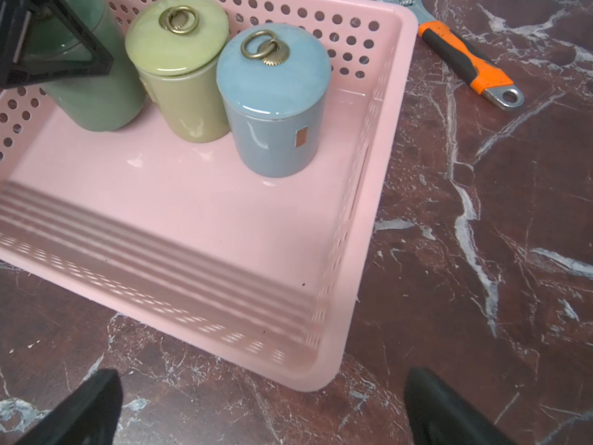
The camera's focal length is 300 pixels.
<question>Can you tell how far the yellow-green canister at x=178, y=68 is from the camera?</question>
<answer>20.3cm</answer>
<question>how far apart the yellow-green canister at x=178, y=68 and the point at x=178, y=198</question>
<answer>10.5cm</answer>
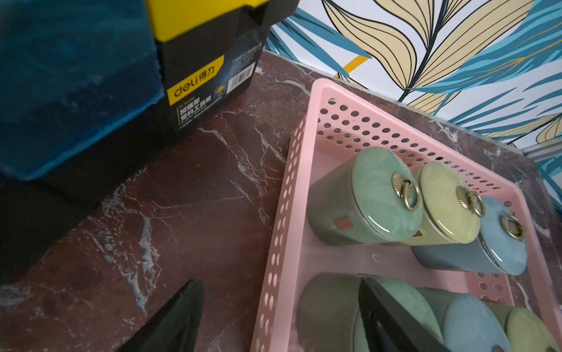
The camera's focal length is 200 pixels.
<question>Can you tell how far the green canister at x=328, y=305 is from the camera?</question>
<answer>15.8cm</answer>
<question>how far apart the point at x=484, y=232 and the green canister at x=328, y=305</question>
<answer>18.4cm</answer>
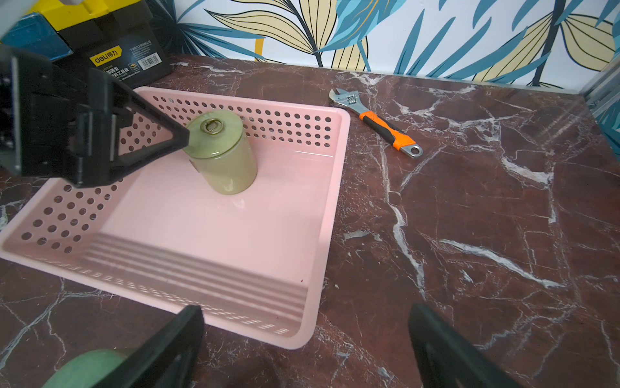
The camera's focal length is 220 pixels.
<question>Can you tell how far the point at x=486, y=151 is from the camera?</question>
<answer>34.5cm</answer>
<question>how far apart the wrench at x=375, y=123 and the table at x=470, y=234</question>
<answer>20.7cm</answer>
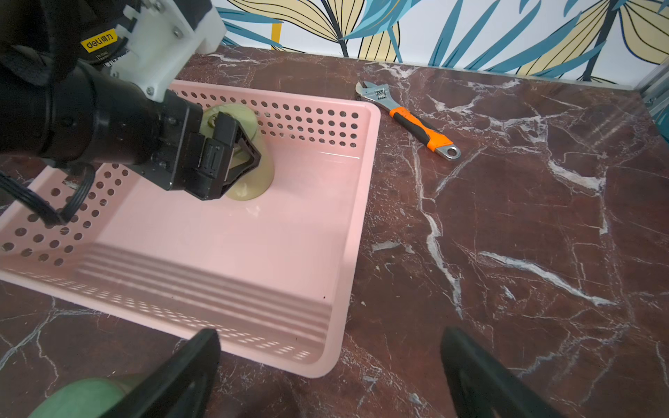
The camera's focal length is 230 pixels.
<question>Can you tell how far the orange-handled wrench at x=416, y=123 is from the camera?</question>
<answer>35.0cm</answer>
<question>how far apart the orange-handled wrench at x=416, y=123 and the point at x=84, y=371</question>
<answer>47.6cm</answer>
